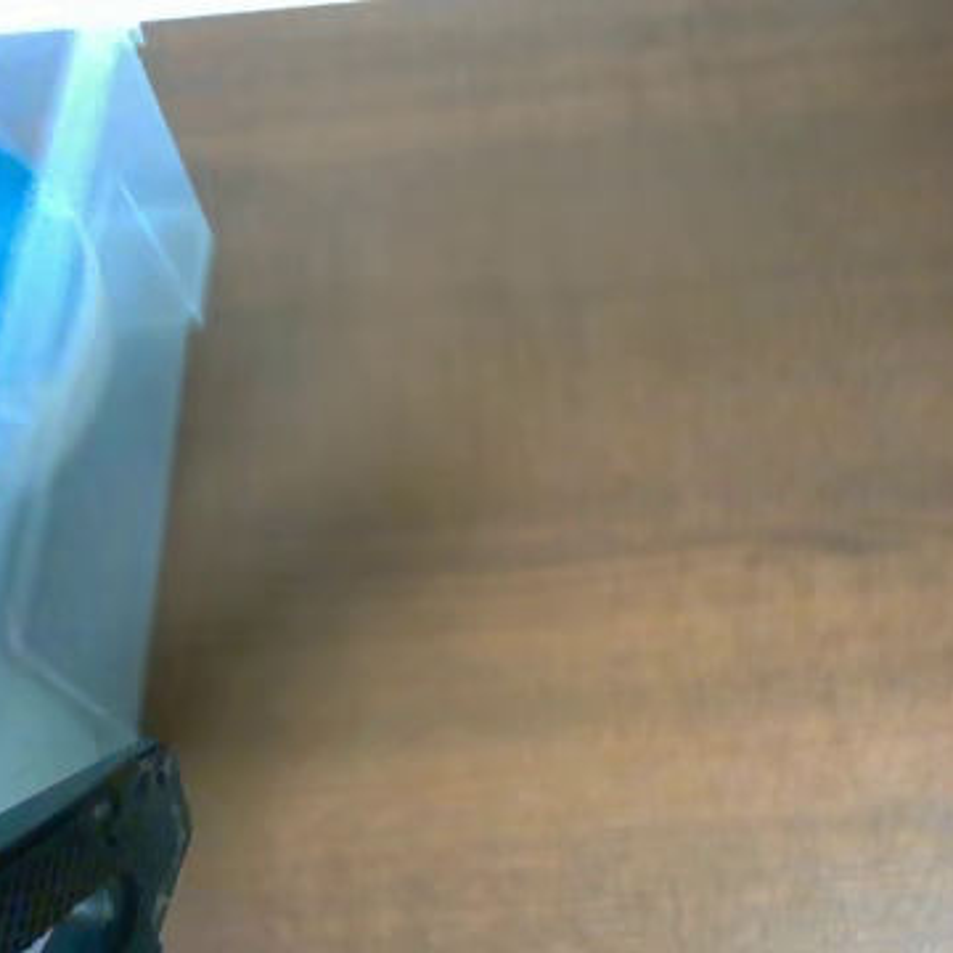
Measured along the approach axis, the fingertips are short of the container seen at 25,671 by 13.1 cm.
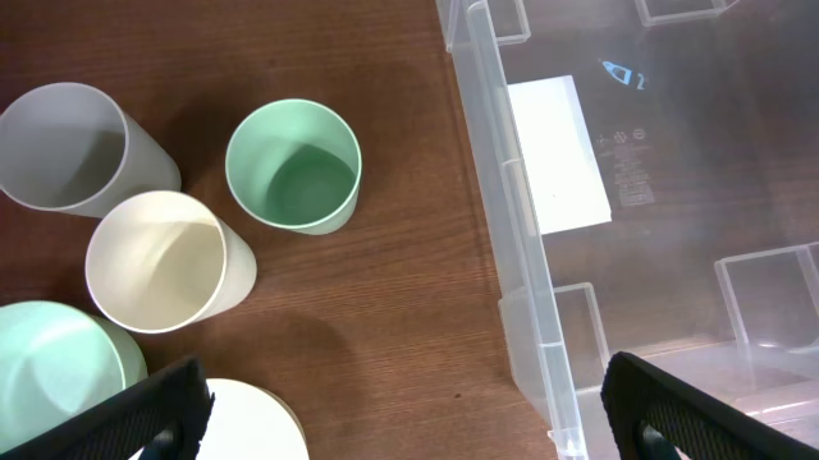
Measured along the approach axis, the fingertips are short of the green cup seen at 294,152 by 21.9 cm.
